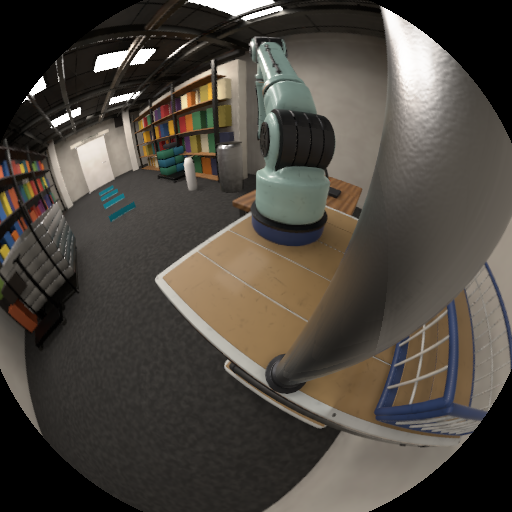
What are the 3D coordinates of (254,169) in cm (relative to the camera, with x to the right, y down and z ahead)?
(-3.5, -203.1, 360.5)

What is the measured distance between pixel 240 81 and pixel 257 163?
76.15 inches

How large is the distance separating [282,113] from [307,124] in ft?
0.139

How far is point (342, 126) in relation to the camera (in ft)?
6.361

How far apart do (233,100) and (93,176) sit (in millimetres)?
7412

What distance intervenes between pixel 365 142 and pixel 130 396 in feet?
13.371

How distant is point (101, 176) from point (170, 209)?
6892mm

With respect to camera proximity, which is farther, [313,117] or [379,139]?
[379,139]

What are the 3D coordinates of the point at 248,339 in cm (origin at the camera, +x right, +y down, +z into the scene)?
(-1.0, 10.6, 19.7)

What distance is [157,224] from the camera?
85.85 inches

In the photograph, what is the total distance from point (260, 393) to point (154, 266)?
1.553 metres

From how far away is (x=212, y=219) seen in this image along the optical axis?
7.267ft

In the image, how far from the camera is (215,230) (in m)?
2.026

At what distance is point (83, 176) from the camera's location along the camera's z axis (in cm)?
431.9

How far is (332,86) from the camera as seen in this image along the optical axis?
1529 millimetres

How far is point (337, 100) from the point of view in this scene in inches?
65.71

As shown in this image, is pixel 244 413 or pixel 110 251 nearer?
pixel 244 413

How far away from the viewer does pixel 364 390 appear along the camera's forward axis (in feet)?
0.434

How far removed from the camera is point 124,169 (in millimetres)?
6089

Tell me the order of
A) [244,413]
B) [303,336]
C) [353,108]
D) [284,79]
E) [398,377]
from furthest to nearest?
[353,108] → [244,413] → [284,79] → [398,377] → [303,336]

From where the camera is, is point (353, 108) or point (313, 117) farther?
point (353, 108)

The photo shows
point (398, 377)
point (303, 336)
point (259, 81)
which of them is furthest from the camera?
point (259, 81)

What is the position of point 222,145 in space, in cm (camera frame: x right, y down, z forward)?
(-54.7, -180.4, 230.8)
